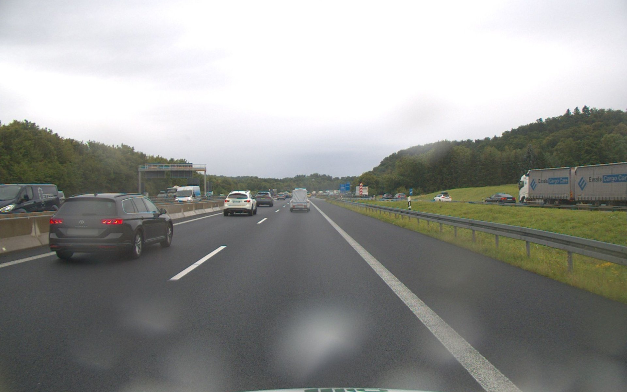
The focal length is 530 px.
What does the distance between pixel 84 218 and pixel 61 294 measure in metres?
2.74

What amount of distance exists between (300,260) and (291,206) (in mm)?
32340

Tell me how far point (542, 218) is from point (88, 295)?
62.8 ft

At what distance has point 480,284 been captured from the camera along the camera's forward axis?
30.4 ft

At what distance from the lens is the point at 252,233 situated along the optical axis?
65.8 feet

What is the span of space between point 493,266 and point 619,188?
41.7 m

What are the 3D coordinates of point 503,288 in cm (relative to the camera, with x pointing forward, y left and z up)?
(873, -307, -151)

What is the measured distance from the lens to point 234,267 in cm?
1085

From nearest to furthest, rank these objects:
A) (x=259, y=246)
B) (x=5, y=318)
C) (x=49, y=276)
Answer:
(x=5, y=318), (x=49, y=276), (x=259, y=246)

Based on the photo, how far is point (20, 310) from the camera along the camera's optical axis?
6.90m

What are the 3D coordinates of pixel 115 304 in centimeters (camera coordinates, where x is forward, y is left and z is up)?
(726, 280, -147)

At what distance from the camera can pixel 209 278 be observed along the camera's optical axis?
9.53 meters

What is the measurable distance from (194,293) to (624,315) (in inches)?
235

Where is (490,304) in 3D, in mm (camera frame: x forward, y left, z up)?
(7427, -2413, -1504)

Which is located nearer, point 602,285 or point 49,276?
point 602,285

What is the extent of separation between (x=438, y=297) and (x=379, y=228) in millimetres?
16358

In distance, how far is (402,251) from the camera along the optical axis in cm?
1429

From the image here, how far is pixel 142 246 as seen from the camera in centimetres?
1233

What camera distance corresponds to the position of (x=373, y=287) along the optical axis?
8628mm

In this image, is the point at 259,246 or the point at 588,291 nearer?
the point at 588,291

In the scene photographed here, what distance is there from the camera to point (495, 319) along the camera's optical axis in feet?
21.6

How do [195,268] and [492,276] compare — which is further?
[195,268]

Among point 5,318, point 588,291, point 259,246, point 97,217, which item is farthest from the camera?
point 259,246
